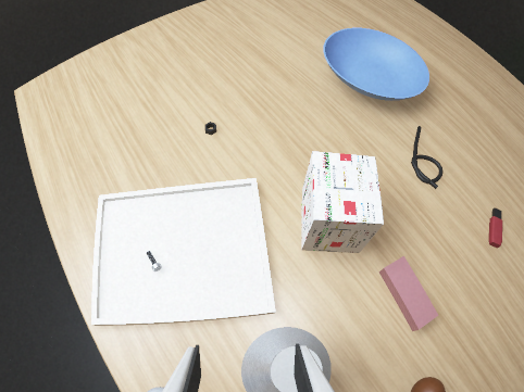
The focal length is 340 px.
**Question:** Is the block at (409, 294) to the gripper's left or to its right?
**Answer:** Right

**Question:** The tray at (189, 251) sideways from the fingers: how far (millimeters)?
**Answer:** Left by 65 millimeters

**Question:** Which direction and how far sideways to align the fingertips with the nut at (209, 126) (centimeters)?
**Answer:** Left by 5.2 centimeters

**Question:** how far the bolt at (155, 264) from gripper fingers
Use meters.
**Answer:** ~0.287 meters

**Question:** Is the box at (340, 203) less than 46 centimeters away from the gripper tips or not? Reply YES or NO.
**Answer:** YES

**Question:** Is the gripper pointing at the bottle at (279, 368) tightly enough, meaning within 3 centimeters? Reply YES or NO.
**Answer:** NO

